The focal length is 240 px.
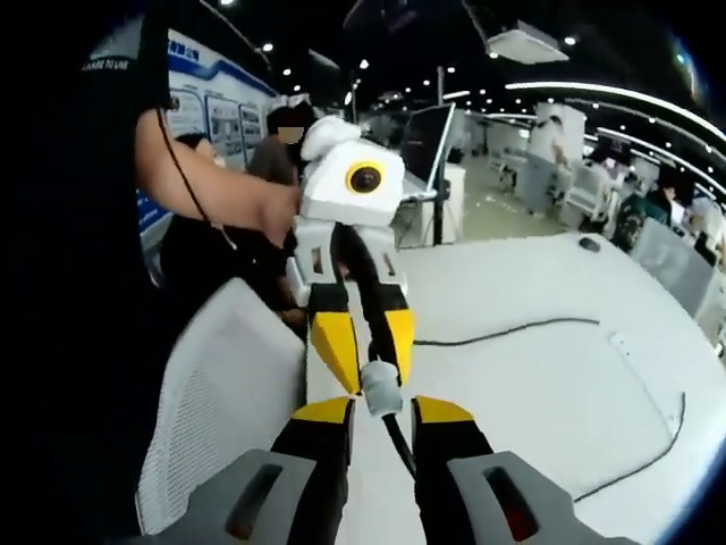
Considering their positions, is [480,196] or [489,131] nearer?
[480,196]

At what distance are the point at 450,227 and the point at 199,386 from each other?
6.969 ft

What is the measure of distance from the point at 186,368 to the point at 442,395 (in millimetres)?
327

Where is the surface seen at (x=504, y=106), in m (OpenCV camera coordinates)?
(2.773, -3.758, 3.529)

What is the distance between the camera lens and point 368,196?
16.7 cm

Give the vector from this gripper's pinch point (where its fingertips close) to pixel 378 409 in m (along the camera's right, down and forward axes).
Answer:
(-0.002, -0.001, -0.022)

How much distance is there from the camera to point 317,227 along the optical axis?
175 mm

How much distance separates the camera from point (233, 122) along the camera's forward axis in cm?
192.1

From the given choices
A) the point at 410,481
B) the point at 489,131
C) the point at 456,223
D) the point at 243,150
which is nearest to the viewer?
the point at 410,481

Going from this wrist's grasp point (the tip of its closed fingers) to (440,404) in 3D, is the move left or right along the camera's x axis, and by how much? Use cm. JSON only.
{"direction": "right", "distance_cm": 2.4}

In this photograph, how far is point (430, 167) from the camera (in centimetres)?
52.7

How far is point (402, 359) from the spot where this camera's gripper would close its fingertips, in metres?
0.025

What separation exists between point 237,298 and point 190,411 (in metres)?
0.170

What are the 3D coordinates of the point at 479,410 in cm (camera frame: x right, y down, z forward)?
(14.1, 17.2, 26.8)

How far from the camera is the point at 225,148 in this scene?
6.313 feet

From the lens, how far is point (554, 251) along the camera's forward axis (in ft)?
1.965

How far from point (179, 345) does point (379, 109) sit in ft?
16.170

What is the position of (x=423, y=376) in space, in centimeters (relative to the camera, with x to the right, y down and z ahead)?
(7.2, 13.7, 32.6)

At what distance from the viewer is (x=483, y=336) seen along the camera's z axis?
37.4cm

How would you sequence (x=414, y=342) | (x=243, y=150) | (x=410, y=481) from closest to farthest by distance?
(x=410, y=481), (x=414, y=342), (x=243, y=150)

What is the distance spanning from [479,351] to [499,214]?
10.211ft

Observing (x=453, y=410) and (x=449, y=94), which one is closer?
(x=453, y=410)

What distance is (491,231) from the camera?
241.3 centimetres

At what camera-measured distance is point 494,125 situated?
12.371 ft

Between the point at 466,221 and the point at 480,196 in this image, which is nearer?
the point at 466,221

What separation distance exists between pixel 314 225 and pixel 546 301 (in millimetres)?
496

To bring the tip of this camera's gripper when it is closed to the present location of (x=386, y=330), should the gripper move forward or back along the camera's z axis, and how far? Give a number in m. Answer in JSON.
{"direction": "forward", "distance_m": 0.025}
